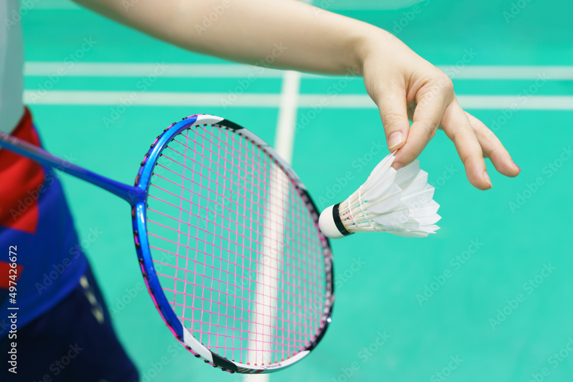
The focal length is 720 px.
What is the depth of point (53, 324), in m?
0.506
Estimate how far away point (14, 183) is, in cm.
46.5
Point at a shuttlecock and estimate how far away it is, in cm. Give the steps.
Location: (386, 205)
Endpoints: (318, 222), (433, 192)
Size in pixels = sqrt((433 - 318)^2 + (222 - 192)^2) = 119 px
Physical size ≈ 8.4 cm
Depth = focal length * physical size / size in pixels = 720 * 8.4 / 119 = 50.8 cm
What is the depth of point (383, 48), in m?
0.490
